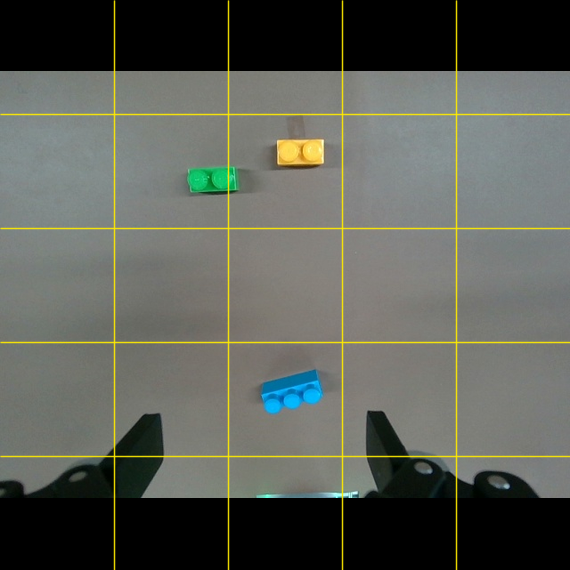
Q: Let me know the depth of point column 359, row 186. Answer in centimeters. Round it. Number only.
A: 51
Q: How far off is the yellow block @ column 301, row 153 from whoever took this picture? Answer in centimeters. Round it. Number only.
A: 46
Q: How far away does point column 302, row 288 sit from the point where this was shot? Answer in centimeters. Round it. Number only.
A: 55
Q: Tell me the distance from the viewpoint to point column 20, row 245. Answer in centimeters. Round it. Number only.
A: 52
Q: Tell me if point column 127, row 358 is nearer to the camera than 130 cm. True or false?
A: true
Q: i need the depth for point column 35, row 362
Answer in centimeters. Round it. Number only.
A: 58
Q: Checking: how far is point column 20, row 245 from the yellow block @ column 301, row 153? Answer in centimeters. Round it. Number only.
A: 45
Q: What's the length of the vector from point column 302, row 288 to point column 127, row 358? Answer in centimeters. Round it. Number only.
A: 32
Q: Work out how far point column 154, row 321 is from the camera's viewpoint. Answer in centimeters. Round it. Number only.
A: 56
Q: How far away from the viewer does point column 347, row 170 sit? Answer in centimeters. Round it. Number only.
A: 50
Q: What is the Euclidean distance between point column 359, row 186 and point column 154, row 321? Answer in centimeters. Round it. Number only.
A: 38
